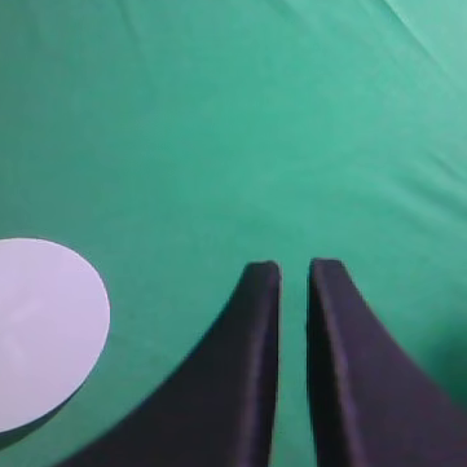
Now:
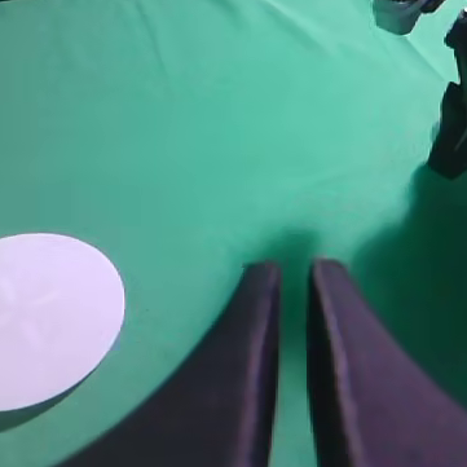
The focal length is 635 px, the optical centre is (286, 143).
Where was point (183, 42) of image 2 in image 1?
[155, 12]
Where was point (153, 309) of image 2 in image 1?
[139, 316]
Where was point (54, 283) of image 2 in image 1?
[36, 293]
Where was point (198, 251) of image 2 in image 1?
[182, 251]
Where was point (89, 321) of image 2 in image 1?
[74, 332]
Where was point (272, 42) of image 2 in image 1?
[250, 11]
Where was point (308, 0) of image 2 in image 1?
out of view
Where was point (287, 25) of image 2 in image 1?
out of view
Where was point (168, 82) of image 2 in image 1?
[142, 59]
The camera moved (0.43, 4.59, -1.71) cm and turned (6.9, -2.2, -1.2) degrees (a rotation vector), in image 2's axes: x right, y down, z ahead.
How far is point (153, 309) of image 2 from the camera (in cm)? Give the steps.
In image 1: (139, 316)
Lens distortion: small
Without the rotation = (139, 316) rotated by (-6.9, 2.2, 1.2) degrees = (155, 396)
Shift in y = 396 - 309 = 87 px
Pixels from centre = 396 - 143 = 253 px
Depth = (focal length · move down - pixels from centre · move ahead) / shift = (635 · 4.59 - 253 · (-1.71)) / 87 = (2914.65 - (-432.63)) / 87 = 3347.28 / 87 = 38.5 cm
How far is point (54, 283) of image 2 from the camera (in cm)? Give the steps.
In image 1: (36, 293)
Lens distortion: small
Without the rotation = (36, 293) rotated by (-6.9, 2.2, 1.2) degrees = (51, 368)
Shift in y = 368 - 283 = 85 px
Pixels from centre = 368 - 143 = 225 px
Depth = (focal length · move down - pixels from centre · move ahead) / shift = (635 · 4.59 - 225 · (-1.71)) / 85 = (2914.65 - (-384.75)) / 85 = 3299.4 / 85 = 38.8 cm
